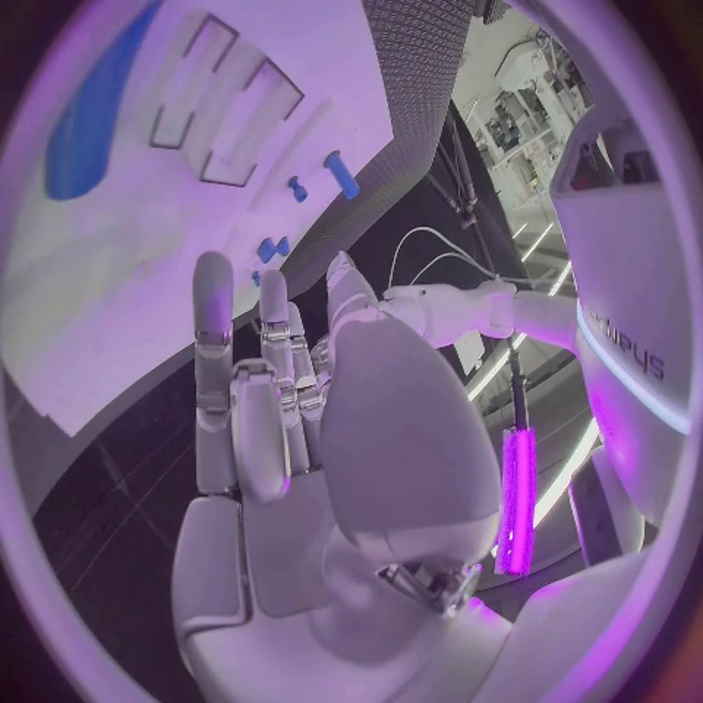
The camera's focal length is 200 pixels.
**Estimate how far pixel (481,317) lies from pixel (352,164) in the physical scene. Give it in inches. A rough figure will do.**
15in

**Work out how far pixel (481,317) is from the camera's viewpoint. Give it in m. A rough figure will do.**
0.40m

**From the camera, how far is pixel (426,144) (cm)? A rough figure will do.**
30cm

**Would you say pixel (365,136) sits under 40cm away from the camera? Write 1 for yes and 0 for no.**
1

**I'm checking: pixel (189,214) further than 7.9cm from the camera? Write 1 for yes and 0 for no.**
1

